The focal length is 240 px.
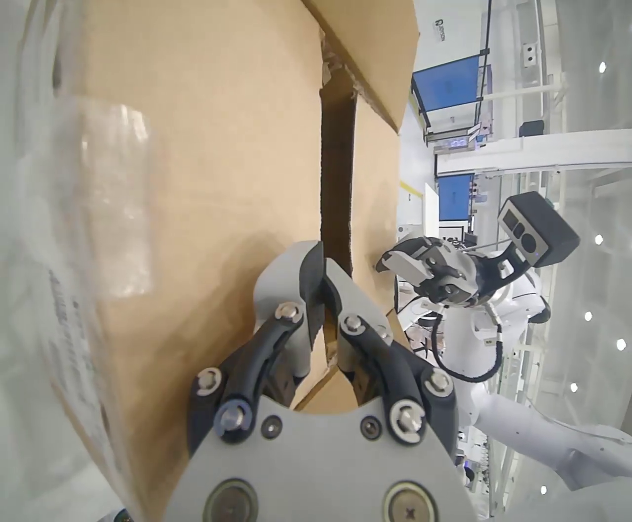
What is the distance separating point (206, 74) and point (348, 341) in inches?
4.46

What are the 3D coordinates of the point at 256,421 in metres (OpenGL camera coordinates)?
(-0.017, -0.040, -0.058)

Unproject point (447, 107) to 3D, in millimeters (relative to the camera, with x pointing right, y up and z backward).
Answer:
(2160, 2666, -3949)

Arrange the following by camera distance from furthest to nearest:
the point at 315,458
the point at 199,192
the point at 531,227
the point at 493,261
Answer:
the point at 493,261 > the point at 531,227 > the point at 199,192 > the point at 315,458

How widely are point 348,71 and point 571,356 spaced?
22.392ft

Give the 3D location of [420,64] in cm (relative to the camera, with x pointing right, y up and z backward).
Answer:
(130.7, 264.2, -301.8)

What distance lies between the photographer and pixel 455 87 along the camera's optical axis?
341.1 cm

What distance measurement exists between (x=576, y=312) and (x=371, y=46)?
6.69 meters

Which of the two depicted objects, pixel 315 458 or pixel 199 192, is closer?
pixel 315 458

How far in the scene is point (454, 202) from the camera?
590.7 cm

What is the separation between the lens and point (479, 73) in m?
3.03

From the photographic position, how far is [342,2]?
0.15m

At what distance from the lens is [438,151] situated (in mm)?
5397

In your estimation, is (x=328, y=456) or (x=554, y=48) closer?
(x=328, y=456)

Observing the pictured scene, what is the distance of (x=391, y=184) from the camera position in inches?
11.70

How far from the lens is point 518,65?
4.05 meters

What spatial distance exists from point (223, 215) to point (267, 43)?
8.7 centimetres

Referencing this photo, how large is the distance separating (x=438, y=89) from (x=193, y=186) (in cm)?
467.9

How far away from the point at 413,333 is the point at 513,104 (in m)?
5.53

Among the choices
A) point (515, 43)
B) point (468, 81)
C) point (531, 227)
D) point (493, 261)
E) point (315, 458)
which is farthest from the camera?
point (515, 43)

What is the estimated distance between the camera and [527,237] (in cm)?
21.0

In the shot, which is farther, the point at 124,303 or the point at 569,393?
the point at 569,393

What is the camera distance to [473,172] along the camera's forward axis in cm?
532.6
